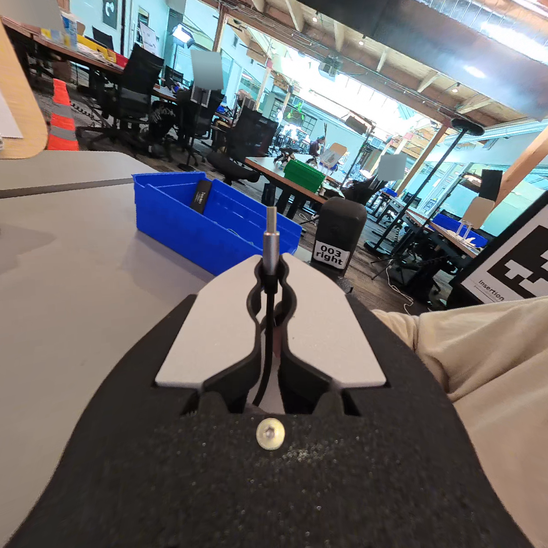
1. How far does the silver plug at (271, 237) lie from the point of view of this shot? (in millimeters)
Around 111 millimeters
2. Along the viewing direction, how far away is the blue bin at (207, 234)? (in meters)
Around 0.386 meters
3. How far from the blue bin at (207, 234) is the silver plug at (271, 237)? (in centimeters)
Around 30.1 centimeters
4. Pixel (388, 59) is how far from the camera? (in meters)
Around 5.000 meters
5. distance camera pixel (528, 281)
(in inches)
Around 22.2 inches
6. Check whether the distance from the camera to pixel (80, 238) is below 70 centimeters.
Yes
